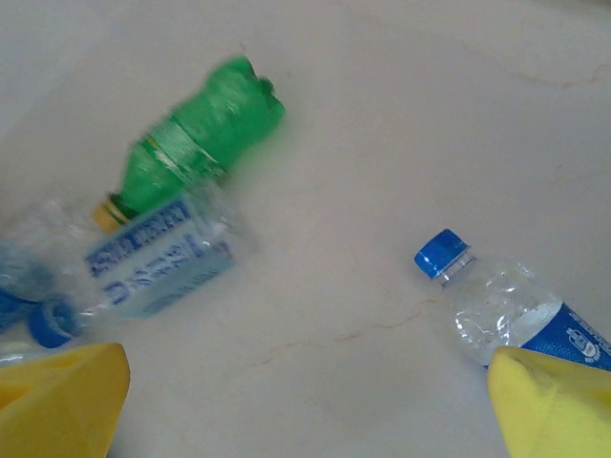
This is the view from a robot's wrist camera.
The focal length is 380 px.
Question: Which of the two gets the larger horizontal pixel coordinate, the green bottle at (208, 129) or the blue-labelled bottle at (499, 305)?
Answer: The blue-labelled bottle

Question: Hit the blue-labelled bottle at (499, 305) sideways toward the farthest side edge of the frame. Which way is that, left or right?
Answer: Left

